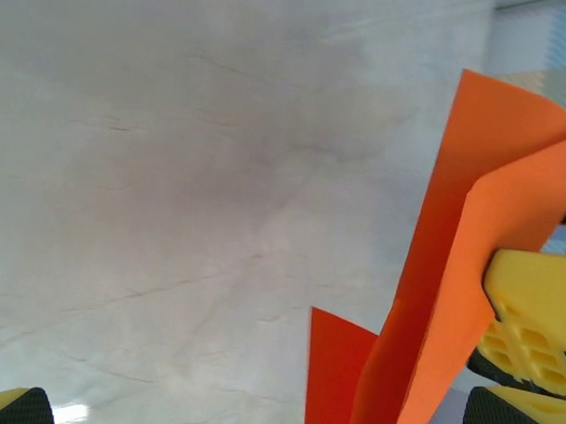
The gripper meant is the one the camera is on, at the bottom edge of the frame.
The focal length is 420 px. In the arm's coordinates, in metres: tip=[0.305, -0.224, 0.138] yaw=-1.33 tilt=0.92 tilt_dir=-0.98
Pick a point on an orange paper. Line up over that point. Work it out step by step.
Orange paper: pixel (518, 160)
Going straight down, the gripper lands at: (18, 306)
Offset right in the picture ~ 0.107 m
Offset up in the picture ~ 0.056 m
Picture right, in the arm's axes = (cos(yaw), sin(yaw)) = (cos(-1.33), sin(-1.33)) = (0.238, -0.971)
Picture up, in the arm's axes = (-sin(yaw), cos(yaw)) = (0.971, 0.238)
Move = offset right * picture right + offset up * picture up = 0.107 * (0.238, -0.971) + 0.056 * (0.971, 0.238) = (0.080, -0.091) m
New position = tip + move = (0.305, -0.224) + (0.080, -0.091) = (0.385, -0.315) m
Distance to move = sqrt(0.080**2 + (-0.091)**2) = 0.121 m
Already lined up (within 0.02 m)? 0.121 >= 0.02, so no
